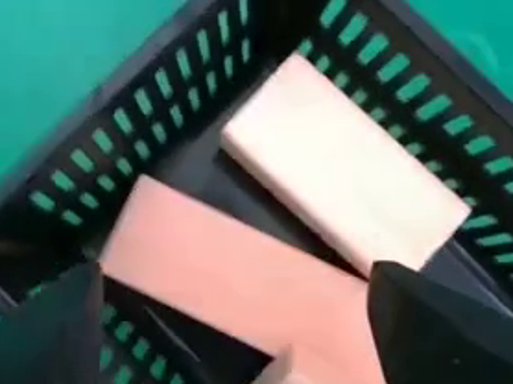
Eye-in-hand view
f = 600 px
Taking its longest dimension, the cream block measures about 0.060 m.
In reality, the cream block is 0.031 m wide.
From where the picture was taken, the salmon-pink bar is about 0.160 m away.
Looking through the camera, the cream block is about 0.152 m away.
